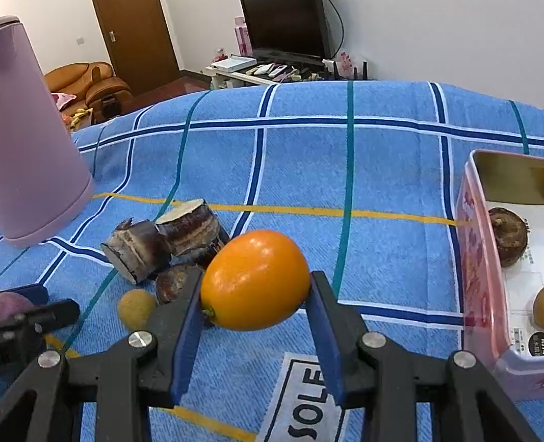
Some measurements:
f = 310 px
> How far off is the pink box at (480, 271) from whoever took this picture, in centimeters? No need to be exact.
13 cm, roughly.
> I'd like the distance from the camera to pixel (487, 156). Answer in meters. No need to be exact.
Pixel (487, 156) sits about 0.18 m away.
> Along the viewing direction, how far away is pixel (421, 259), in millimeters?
I'd say 181 mm.
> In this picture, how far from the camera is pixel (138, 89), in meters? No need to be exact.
3.83 m, roughly.
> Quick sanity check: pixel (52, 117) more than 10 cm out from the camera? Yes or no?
yes
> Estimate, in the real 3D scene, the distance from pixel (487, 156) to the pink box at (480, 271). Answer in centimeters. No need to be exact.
approx 9 cm
